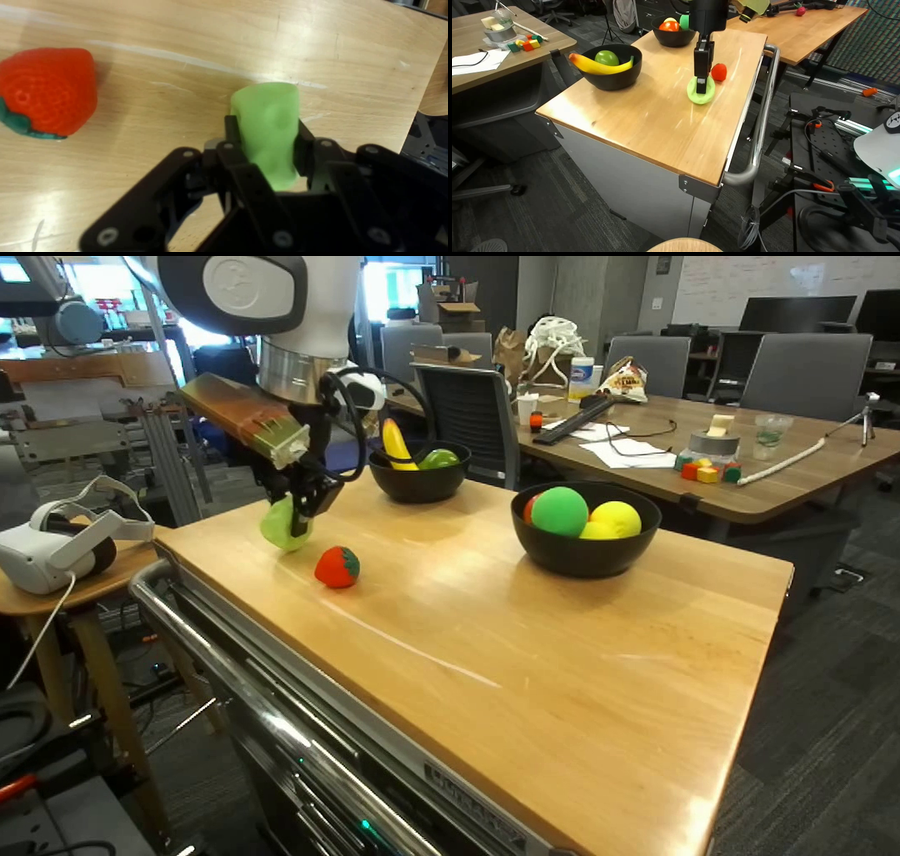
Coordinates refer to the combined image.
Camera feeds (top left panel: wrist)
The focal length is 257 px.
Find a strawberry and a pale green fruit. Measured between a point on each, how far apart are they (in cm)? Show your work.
Strawberry: pixel (53, 88), depth ≈ 11.7 cm
Pale green fruit: pixel (269, 109), depth ≈ 14.1 cm
Offset across the image ≈ 10.2 cm
Depth offset = 14.1 − 11.7 = 2.4 cm
Total distance = √(offset across the image² + depth offset²) = √(10.2² + 2.4²) = 10.5 cm
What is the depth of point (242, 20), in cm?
17.3
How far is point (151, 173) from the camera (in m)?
0.105
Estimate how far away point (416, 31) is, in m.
0.221
